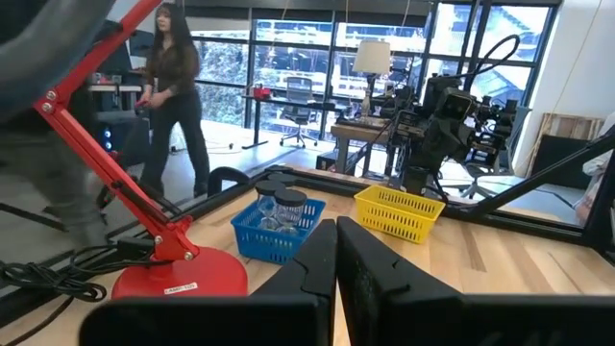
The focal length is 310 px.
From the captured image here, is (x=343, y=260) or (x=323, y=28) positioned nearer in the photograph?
(x=343, y=260)

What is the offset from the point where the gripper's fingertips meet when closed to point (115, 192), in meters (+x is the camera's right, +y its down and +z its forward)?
(-0.219, -0.001, 0.224)

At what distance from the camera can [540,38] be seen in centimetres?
370.4

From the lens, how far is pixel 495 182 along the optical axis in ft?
12.298

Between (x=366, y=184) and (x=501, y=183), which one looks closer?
(x=366, y=184)

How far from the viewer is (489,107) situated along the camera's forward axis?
535 millimetres

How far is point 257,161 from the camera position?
4022 mm

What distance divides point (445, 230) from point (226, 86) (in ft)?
15.609

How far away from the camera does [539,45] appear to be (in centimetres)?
371.0

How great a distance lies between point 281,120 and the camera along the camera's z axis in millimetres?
4776

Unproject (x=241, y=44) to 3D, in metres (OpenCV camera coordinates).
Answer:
(-1.017, -1.965, 4.635)

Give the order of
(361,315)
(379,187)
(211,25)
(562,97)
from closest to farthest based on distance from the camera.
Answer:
(361,315), (379,187), (562,97), (211,25)

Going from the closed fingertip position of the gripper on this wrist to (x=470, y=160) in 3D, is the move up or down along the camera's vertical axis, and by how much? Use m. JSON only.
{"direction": "up", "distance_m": 0.048}

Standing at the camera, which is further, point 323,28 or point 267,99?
point 267,99

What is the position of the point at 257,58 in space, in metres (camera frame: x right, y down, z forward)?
(-0.785, -1.759, 4.628)

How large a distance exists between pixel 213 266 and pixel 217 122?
494.2 cm

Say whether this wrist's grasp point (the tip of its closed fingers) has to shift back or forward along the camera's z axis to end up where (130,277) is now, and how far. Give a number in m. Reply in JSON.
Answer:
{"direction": "forward", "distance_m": 0.233}

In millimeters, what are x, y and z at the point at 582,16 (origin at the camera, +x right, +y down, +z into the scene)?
(3018, -1760, 3408)

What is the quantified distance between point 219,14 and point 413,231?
16.391ft

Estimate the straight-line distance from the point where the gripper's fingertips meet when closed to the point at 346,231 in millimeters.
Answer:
18

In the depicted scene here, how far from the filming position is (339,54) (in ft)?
14.118

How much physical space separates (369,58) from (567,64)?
3.008m

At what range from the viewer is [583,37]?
11.252 feet

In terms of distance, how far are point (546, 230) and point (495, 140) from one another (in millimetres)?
273

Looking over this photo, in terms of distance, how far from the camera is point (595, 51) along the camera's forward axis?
3.396 m

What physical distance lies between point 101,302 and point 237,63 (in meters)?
4.842

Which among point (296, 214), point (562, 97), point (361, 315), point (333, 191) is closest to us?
point (361, 315)
